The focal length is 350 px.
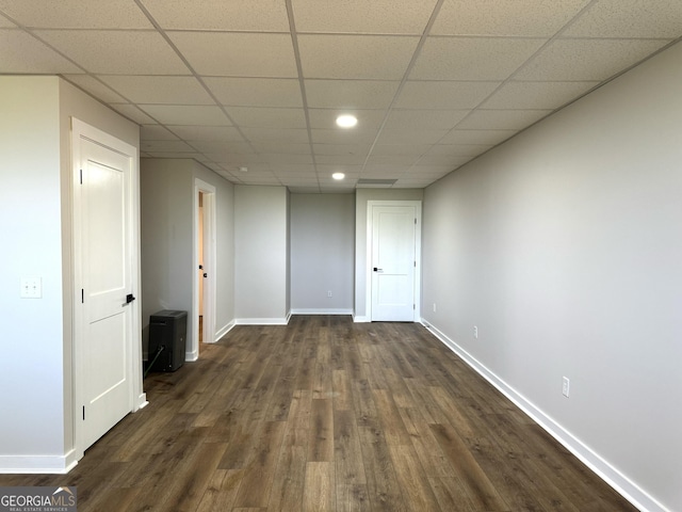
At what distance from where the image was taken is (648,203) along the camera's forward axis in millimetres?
1856

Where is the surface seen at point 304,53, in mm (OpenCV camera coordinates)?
(-190, -1042, 1820)

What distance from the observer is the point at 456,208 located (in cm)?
468

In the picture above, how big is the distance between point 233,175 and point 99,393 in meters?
3.38

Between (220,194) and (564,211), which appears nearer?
(564,211)

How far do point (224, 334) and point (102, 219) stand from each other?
321cm

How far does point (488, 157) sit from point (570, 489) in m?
2.92

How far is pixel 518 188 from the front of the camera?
3133 mm

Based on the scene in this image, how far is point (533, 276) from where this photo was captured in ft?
9.50

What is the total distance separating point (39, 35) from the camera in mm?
1697

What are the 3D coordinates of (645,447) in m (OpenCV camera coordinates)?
(1.60, 1.01, 1.86)

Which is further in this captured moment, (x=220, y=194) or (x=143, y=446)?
(x=220, y=194)

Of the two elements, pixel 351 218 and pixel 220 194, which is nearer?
pixel 220 194

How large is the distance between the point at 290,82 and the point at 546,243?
2208 millimetres

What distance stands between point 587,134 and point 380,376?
111 inches

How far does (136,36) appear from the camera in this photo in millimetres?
1685

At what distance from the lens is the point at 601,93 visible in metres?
2.17

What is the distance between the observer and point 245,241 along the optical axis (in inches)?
238

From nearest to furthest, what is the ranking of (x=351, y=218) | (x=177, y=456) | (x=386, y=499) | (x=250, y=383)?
(x=386, y=499) → (x=177, y=456) → (x=250, y=383) → (x=351, y=218)

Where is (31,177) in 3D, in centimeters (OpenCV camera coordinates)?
(-188, -47, 214)

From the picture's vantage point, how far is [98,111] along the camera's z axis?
2480 mm

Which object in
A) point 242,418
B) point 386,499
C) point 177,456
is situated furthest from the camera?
point 242,418

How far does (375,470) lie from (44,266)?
239cm
